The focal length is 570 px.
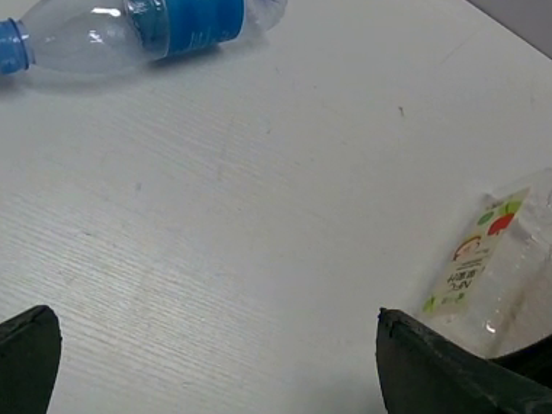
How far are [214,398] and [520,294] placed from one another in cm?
24.5

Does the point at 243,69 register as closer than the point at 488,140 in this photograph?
Yes

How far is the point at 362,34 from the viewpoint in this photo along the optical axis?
1.804 feet

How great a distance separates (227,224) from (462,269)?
0.193 metres

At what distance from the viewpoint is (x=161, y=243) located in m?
0.406

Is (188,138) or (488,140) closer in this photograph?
(188,138)

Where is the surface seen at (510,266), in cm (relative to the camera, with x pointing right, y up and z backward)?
(17.9, -4.6, -44.6)

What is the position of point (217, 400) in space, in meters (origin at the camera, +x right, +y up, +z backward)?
(-0.041, -0.135, -0.387)

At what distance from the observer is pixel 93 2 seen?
0.386 meters

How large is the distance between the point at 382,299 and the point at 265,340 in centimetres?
11.2

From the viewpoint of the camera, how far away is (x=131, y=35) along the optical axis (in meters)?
0.405

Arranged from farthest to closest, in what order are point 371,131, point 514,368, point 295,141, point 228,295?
1. point 371,131
2. point 295,141
3. point 228,295
4. point 514,368

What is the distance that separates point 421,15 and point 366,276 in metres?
0.283

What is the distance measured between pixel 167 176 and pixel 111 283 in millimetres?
92

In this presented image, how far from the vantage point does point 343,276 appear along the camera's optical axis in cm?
46.1

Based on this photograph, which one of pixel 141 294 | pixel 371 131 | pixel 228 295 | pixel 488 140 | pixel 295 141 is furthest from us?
pixel 488 140

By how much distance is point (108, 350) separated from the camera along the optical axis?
0.367 metres

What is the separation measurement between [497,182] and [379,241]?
15.8 centimetres

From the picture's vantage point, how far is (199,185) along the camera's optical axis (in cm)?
43.3

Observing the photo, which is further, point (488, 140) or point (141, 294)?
point (488, 140)

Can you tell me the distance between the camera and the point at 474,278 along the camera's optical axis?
0.439 m

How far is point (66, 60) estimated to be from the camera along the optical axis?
1.279ft

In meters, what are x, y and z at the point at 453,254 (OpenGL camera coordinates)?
(0.157, -0.043, -0.514)
